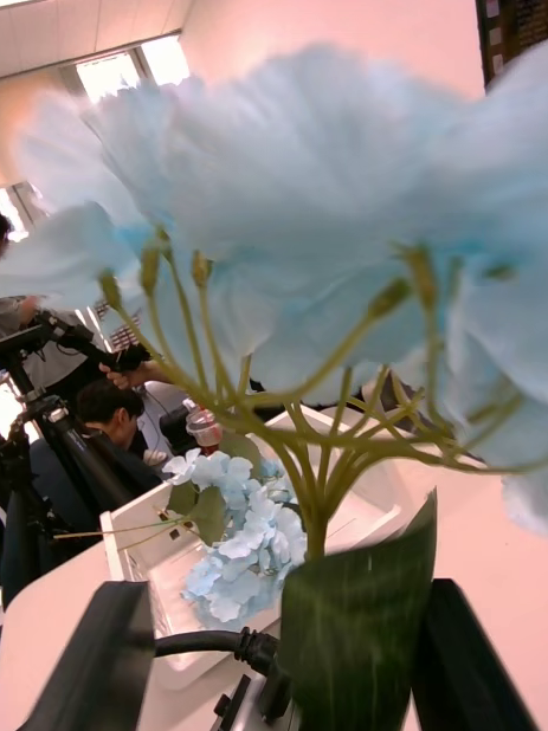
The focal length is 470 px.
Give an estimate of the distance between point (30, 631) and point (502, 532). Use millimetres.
698
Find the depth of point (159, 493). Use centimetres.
72.5
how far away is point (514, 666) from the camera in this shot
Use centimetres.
41.9
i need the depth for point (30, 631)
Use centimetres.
70.6
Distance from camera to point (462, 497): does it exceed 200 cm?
nope
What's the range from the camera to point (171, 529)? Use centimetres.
73.6
